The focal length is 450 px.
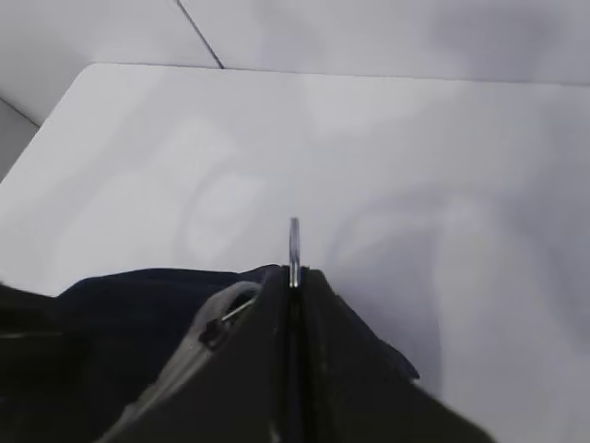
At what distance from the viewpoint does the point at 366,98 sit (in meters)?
0.456

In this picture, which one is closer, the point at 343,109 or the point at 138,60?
the point at 343,109

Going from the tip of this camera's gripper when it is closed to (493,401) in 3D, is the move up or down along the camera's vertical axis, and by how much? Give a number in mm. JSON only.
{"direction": "down", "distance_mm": 103}

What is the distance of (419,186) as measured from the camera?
0.390m

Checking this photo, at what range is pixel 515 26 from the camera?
34.9cm

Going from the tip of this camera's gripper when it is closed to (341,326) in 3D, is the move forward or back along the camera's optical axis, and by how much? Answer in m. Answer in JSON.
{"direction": "back", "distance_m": 0.033}

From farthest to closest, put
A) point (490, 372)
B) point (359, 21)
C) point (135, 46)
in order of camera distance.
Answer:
point (135, 46) → point (359, 21) → point (490, 372)

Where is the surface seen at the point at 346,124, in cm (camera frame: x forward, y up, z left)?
(45.1, 8.0, -4.9)

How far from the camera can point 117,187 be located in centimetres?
52.7

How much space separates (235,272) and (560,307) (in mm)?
258

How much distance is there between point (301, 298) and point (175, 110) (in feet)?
1.636

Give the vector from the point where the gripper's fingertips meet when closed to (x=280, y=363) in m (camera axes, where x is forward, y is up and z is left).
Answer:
(-0.043, -0.002, 0.002)

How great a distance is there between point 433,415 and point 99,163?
570mm

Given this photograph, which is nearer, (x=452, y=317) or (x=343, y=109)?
(x=452, y=317)

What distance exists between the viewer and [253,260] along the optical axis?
41.5 centimetres

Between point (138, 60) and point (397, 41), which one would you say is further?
point (138, 60)

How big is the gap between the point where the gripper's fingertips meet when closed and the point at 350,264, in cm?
26.4

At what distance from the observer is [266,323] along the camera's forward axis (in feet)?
0.292

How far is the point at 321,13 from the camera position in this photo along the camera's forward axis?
41.3 cm

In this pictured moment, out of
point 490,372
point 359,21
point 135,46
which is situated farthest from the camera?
point 135,46

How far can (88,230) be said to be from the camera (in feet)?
1.670

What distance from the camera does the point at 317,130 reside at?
1.510 ft

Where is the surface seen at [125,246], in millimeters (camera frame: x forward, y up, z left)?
(478, -45, 180)

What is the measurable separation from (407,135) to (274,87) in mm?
172

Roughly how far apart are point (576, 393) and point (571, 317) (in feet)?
0.158

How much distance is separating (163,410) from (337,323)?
3.7cm

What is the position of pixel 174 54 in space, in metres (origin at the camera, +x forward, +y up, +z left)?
(0.575, 0.189, 0.155)
